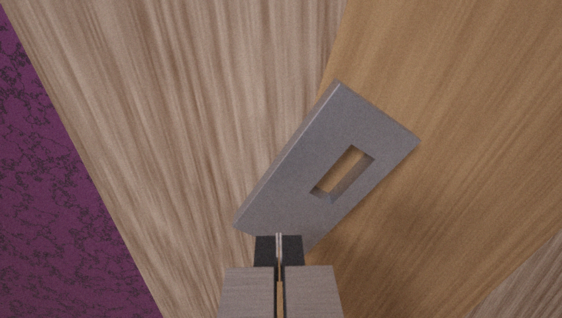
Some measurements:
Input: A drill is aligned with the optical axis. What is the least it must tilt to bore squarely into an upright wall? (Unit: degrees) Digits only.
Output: 59
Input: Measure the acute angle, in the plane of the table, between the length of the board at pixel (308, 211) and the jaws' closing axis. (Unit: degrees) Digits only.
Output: 57
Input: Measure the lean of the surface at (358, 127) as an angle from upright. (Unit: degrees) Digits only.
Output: 90
